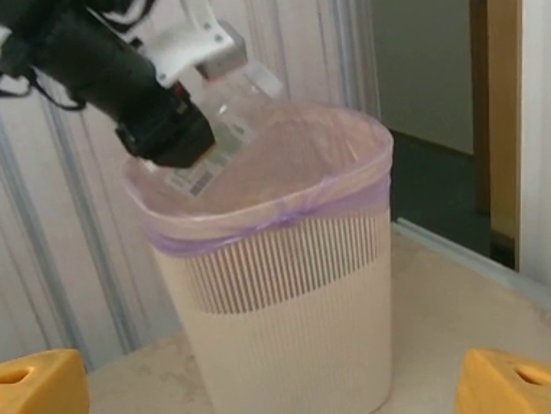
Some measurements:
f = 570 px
point (332, 107) depth from viewpoint: 64.4 cm
point (395, 42) distance from lens: 307.0 cm
viewer distance to point (348, 85): 91.7 cm
depth of point (280, 45): 84.0 cm
point (54, 322) depth value: 79.7 cm
farther target (point (368, 49), point (309, 355)): point (368, 49)
